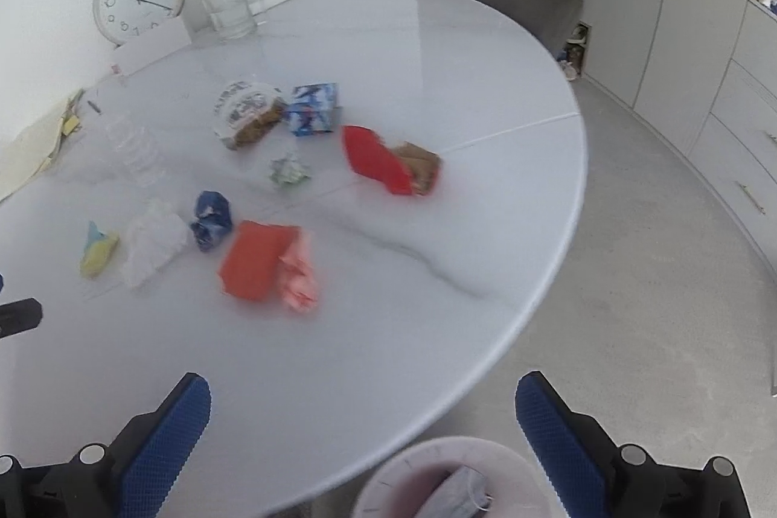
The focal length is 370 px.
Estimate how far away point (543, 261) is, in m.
0.276
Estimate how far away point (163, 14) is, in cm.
64.0
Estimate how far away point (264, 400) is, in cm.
25.1
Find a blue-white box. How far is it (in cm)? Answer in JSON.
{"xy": [313, 108], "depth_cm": 35.8}
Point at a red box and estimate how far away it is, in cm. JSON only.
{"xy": [381, 159], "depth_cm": 31.1}
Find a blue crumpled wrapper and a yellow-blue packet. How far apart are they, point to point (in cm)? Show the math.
Blue crumpled wrapper: pixel (211, 220), depth ≈ 33.0 cm
Yellow-blue packet: pixel (99, 249), depth ≈ 34.0 cm
Difference across the image ≈ 15.2 cm
Depth difference = 34.0 - 33.0 = 1.0 cm
Straight-line distance = √(difference across the image² + depth difference²) = √(15.2² + 1.0²) = 15.2 cm
